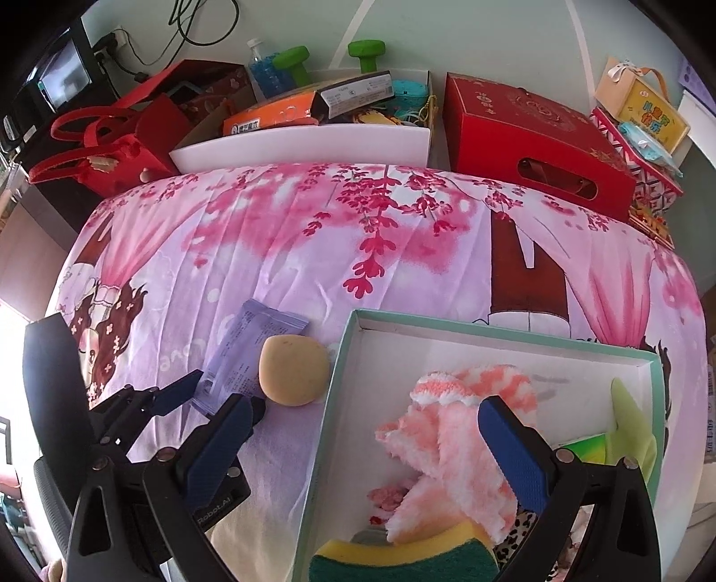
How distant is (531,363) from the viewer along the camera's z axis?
0.576ft

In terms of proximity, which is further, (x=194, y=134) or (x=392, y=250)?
(x=194, y=134)

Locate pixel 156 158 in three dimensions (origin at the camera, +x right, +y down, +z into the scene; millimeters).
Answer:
(-327, -250, 293)

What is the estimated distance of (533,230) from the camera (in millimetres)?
232

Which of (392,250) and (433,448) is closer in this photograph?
(433,448)

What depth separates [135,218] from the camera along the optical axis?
29.4cm

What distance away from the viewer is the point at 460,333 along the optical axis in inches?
7.07

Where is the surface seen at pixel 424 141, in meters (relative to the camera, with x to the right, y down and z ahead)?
(0.073, -0.203, 0.268)

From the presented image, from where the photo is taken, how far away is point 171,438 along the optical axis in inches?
6.82

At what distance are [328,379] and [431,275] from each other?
116mm

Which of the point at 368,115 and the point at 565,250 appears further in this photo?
the point at 368,115

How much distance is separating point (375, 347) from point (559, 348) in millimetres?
141

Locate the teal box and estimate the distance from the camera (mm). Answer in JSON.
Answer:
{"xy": [340, 403], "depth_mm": 177}

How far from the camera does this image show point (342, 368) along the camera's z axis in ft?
0.576

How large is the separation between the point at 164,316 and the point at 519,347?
314 millimetres

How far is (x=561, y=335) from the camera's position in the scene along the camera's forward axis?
0.620 feet

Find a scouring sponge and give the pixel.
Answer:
(403, 560)

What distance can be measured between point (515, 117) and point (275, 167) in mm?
342

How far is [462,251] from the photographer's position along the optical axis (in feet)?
0.747
